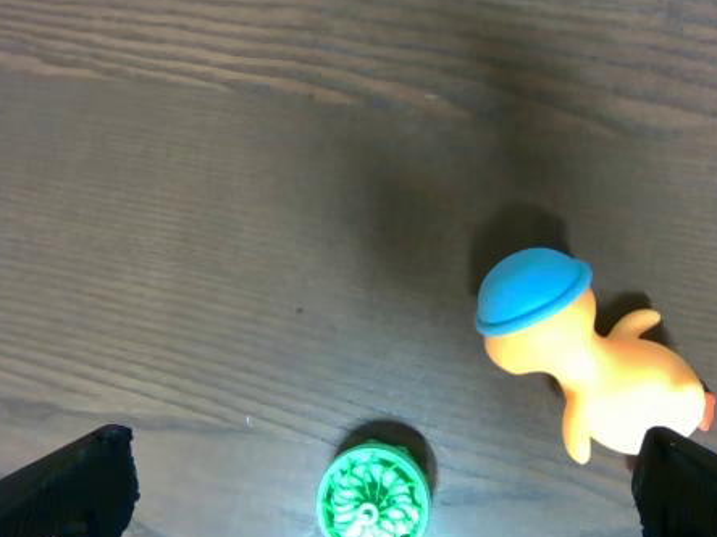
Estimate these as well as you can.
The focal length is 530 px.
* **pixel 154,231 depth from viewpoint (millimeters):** 297
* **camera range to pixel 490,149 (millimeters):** 273
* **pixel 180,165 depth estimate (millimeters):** 300
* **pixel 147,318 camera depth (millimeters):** 290
